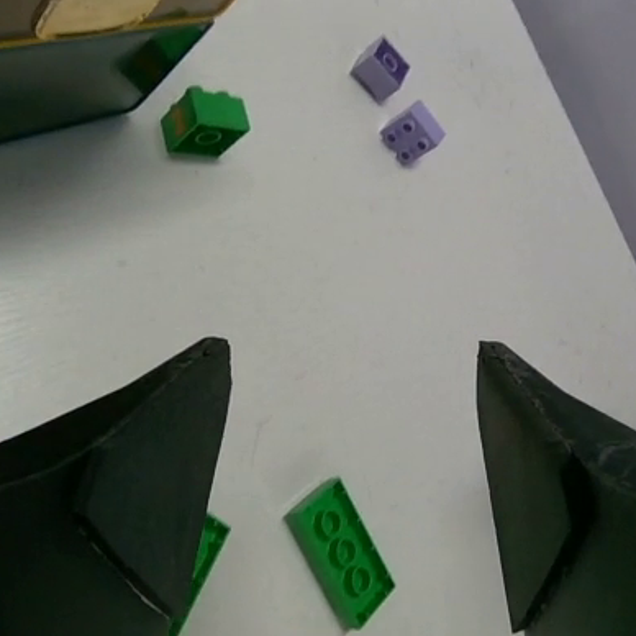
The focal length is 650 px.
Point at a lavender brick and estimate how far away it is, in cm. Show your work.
Location: (379, 69)
Edge pixels: (364, 51), (399, 89)
Size in the image = sqrt((399 - 364)^2 + (89 - 51)^2) = 52 px
Physical size ≈ 3.7 cm
Depth = focal length * physical size / size in the image = 650 * 3.7 / 52 = 46.2 cm
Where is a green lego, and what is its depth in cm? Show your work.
Location: (325, 522)
Edge pixels: (310, 495), (372, 614)
Size in the image = sqrt((372 - 310)^2 + (614 - 495)^2) = 134 px
Physical size ≈ 6.8 cm
Depth = focal length * physical size / size in the image = 650 * 6.8 / 134 = 33.0 cm
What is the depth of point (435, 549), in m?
0.369
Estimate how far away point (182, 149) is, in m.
0.333
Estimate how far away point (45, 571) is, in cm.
6.9
